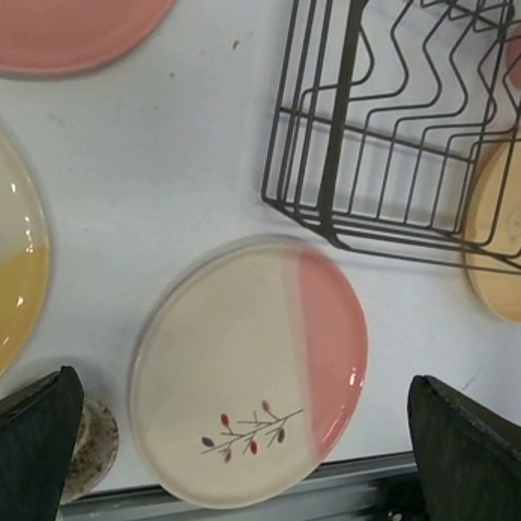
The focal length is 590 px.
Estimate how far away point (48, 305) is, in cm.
35.8
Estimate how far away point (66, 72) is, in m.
0.331
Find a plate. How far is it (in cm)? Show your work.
Location: (254, 352)
Endpoints: (153, 470), (345, 277)
Span in the image = sqrt((345 - 153)^2 + (470 - 277)^2) = 272 px
Physical span: about 20.8 cm
Depth = focal length * physical span / span in the image = 590 * 20.8 / 272 = 45.1 cm
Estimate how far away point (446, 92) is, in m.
0.492
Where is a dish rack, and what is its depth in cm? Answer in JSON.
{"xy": [397, 101], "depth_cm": 46.5}
